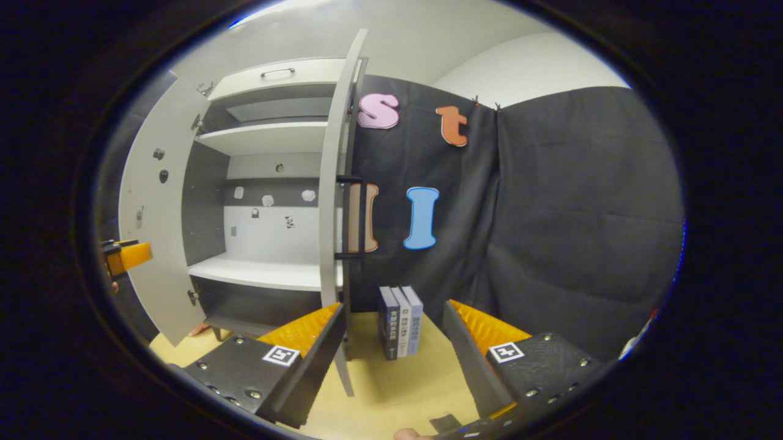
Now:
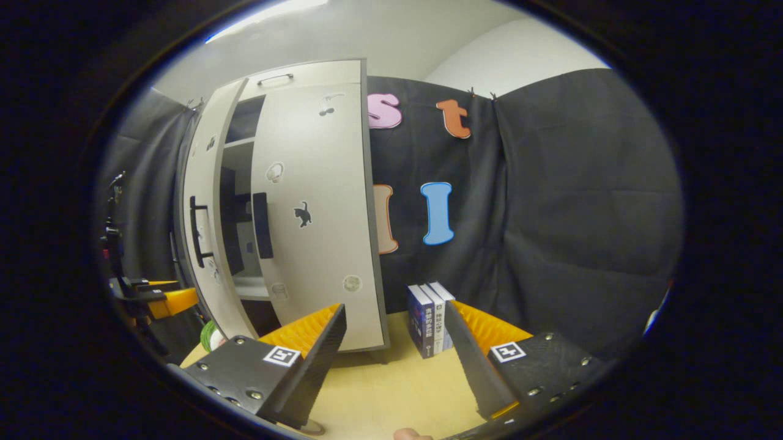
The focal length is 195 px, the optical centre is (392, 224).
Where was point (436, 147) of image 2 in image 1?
[429, 152]
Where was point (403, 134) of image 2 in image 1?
[397, 136]
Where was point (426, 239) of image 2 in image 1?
[406, 243]
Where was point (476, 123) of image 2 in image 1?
[475, 132]
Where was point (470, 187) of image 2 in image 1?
[458, 195]
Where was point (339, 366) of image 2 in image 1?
hidden
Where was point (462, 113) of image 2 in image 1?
[462, 121]
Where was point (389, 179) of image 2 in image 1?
[377, 179]
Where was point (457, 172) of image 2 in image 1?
[447, 179]
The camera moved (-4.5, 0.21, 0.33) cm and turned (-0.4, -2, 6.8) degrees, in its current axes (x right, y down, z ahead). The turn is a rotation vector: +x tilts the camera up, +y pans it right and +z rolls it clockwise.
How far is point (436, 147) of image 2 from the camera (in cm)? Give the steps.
Match in image 1: (429, 152)
Lens distortion: too large to triangulate
Estimated depth ≈ 79.1 cm
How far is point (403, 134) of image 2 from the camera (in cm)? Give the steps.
Match in image 1: (397, 136)
Lens distortion: too large to triangulate
Estimated depth ≈ 77.2 cm
